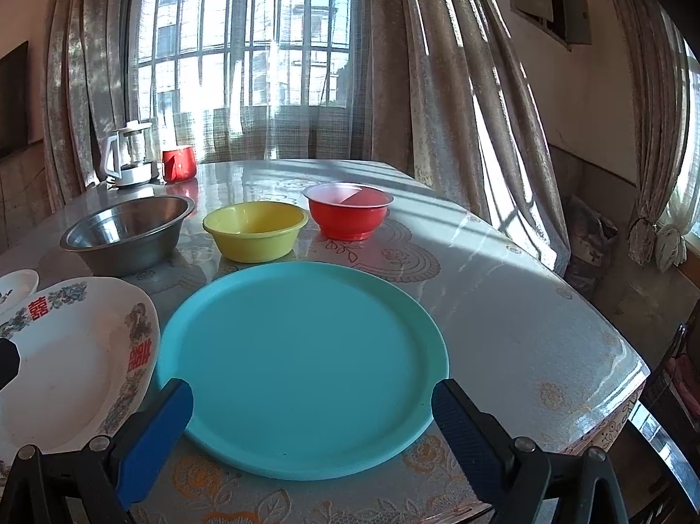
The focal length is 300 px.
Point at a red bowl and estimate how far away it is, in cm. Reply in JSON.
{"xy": [347, 210], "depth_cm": 32.5}
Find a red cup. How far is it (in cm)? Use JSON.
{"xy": [179, 162], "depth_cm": 61.8}
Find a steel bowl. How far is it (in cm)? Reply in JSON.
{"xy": [147, 236], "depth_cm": 25.1}
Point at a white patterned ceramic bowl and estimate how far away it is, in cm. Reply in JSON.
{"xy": [84, 338], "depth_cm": 18.8}
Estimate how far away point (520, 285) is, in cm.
29.9
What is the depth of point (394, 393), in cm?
17.7
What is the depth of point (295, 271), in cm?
28.5
